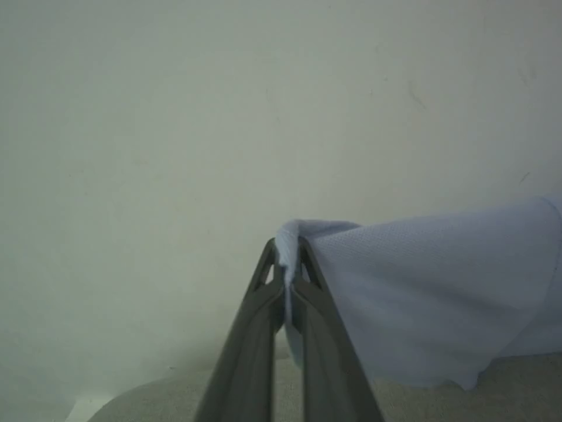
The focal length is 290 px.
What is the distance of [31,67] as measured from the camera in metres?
0.269

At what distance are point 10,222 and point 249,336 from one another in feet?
1.477

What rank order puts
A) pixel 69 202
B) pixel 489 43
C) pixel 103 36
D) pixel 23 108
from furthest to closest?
pixel 69 202
pixel 23 108
pixel 103 36
pixel 489 43

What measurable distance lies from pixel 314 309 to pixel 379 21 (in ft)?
0.790

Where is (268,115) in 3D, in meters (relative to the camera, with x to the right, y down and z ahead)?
(-0.012, -0.088, 0.268)

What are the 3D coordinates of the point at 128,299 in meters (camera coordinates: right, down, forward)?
(-0.215, 0.125, 0.419)

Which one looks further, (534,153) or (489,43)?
(534,153)

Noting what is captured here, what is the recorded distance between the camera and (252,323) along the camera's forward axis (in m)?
0.066

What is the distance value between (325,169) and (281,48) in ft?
0.378

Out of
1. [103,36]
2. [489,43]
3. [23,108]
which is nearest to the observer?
[489,43]

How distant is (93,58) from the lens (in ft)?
0.850

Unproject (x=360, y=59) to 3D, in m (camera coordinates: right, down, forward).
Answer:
(0.066, -0.127, 0.235)

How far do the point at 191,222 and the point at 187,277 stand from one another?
3.48 inches

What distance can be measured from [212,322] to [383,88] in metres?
0.373

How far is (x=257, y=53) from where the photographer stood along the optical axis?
24.3 cm

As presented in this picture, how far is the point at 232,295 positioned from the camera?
1.291 feet

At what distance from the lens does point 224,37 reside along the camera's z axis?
0.786ft

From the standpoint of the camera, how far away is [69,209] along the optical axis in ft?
1.142

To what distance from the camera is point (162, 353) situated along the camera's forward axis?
47.6 centimetres

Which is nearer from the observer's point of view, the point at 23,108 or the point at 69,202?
the point at 23,108

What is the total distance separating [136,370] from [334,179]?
0.484 metres

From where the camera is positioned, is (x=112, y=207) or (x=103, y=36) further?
(x=112, y=207)

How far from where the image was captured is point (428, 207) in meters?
0.298
